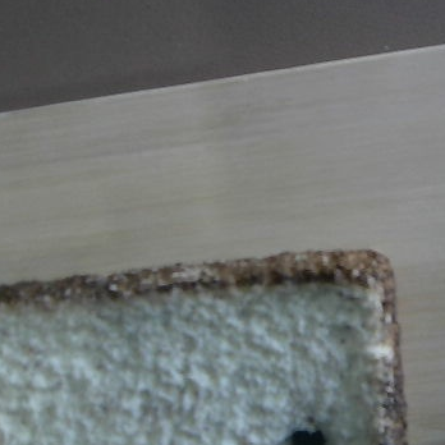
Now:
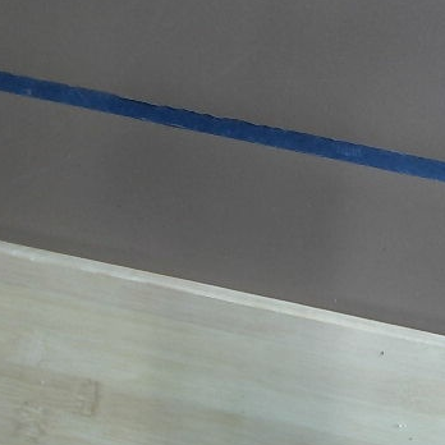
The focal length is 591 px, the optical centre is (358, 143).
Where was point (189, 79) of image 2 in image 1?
out of view
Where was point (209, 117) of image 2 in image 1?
out of view
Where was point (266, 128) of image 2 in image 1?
out of view
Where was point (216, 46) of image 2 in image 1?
out of view
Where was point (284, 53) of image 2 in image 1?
out of view
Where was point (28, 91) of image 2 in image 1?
out of view
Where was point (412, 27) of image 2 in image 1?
out of view
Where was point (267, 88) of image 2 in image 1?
out of view
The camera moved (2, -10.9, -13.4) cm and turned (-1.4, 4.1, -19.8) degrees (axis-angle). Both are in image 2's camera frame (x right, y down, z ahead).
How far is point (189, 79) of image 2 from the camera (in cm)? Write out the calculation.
In image 1: out of view, so can't triangulate
Estimated depth ≈ 30.0 cm
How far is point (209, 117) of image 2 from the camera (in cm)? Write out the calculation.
In image 1: out of view, so can't triangulate
Estimated depth ≈ 30.0 cm
